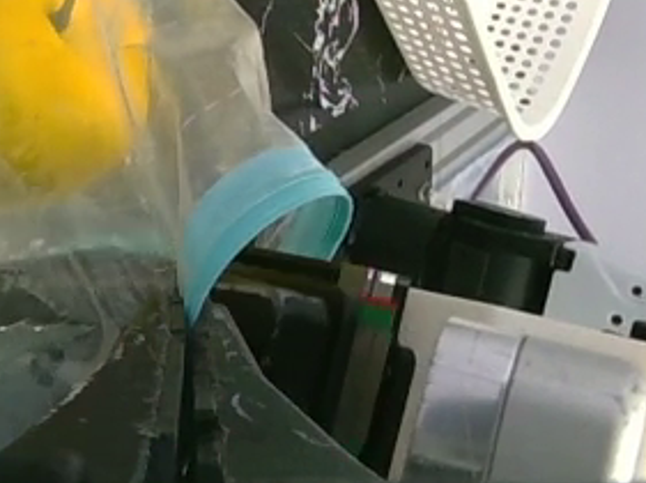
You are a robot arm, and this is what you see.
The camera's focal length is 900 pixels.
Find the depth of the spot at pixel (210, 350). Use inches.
It's about 5 in away.
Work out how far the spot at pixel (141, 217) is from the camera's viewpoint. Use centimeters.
Somewhere near 15 cm.
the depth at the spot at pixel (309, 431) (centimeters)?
9 cm or so.
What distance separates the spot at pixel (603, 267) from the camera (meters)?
About 0.51 m.
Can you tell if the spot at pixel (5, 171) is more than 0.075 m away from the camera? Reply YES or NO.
YES
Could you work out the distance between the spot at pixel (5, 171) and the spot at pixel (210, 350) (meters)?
Around 0.07 m, point to point.
